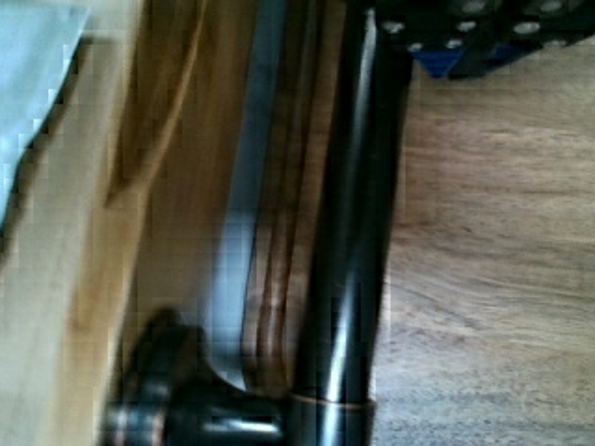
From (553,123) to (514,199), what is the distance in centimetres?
3.6

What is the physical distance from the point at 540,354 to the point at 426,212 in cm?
6.8

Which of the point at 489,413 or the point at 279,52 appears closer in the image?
the point at 489,413

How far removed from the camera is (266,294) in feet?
0.732

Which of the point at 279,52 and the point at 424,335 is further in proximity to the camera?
the point at 279,52

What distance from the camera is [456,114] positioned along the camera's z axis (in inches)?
9.02

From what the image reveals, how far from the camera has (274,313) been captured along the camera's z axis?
0.728 feet

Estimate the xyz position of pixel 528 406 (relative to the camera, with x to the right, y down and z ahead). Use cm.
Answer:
(8.6, 6.8, 21.1)

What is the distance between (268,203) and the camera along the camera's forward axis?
0.750 ft

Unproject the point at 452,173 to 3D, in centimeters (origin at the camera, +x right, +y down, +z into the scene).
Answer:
(6.2, -2.0, 22.6)

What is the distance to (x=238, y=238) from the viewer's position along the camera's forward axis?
0.746 ft

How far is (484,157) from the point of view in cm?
22.6

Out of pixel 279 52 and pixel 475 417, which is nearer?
pixel 475 417

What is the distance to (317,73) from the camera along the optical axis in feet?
0.772

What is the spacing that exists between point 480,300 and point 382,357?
0.044 metres

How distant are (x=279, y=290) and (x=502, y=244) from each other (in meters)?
0.089

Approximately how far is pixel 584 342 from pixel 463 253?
0.183 ft

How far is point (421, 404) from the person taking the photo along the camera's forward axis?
0.213 meters

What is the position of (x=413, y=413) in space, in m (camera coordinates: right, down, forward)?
(0.043, 0.071, 0.213)

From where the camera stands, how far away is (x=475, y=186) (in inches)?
8.84

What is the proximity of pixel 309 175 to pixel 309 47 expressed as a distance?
54 mm
